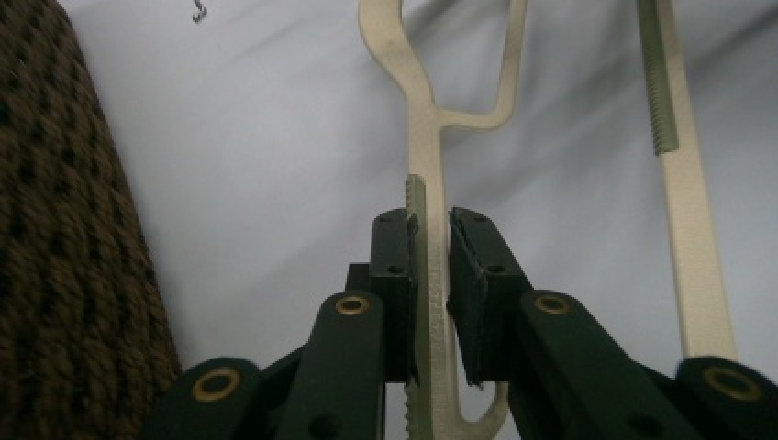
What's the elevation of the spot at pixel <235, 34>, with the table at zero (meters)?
0.000

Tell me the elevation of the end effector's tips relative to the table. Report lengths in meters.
0.040

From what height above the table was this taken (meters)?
0.145

